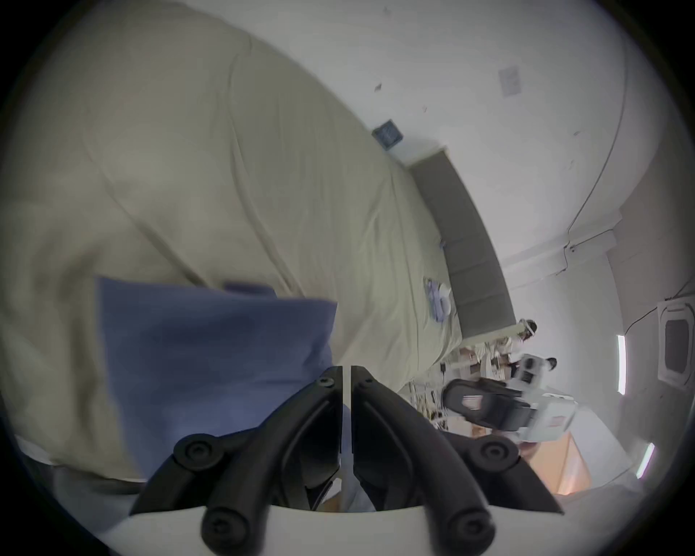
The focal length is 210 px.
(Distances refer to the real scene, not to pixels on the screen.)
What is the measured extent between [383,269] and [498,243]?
135.0cm

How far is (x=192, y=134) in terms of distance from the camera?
17.8cm

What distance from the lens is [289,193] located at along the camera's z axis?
31.3 centimetres

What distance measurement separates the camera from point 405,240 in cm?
75.5

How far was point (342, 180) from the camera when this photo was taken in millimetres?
504

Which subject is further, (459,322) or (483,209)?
(483,209)

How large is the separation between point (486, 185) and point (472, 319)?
3.276 feet

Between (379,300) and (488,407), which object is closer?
(488,407)

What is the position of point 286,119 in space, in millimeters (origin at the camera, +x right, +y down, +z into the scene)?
(-146, -379, 380)

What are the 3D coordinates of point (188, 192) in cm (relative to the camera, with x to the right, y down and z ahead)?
(-17.6, -9.5, 16.9)

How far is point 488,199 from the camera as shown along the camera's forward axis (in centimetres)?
120.8

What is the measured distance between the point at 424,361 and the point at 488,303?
1.843 feet

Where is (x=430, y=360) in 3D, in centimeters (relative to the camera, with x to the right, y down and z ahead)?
(27.2, 26.8, 60.4)

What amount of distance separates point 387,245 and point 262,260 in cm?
42.1

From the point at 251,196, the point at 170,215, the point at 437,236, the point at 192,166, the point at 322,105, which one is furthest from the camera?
the point at 437,236

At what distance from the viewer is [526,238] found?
1.149 m

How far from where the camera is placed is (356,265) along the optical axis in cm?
41.1

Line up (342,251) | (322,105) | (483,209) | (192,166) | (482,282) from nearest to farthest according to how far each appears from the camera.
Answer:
(192,166) < (342,251) < (322,105) < (482,282) < (483,209)

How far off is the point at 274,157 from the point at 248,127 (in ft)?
0.260

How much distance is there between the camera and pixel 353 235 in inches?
17.51

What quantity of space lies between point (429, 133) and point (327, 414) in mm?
1471

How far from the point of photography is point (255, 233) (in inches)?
9.35

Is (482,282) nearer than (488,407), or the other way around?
(488,407)
